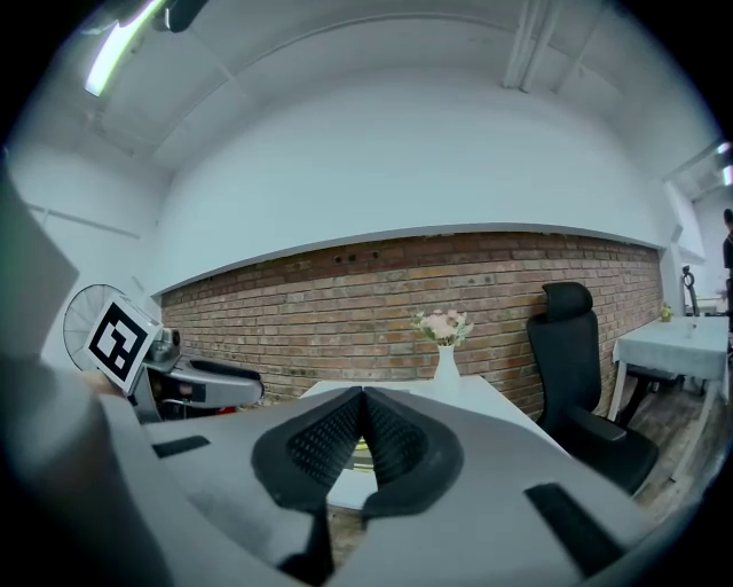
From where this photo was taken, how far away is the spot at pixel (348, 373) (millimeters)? 803 mm.
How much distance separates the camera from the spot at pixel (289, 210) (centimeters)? 77.4 cm.
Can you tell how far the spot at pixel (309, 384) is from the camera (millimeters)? 837 mm.
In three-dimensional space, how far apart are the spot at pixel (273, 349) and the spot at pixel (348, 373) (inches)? 18.0 in.
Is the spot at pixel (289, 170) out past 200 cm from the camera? No.
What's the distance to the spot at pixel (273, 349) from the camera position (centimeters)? 89.3 cm.
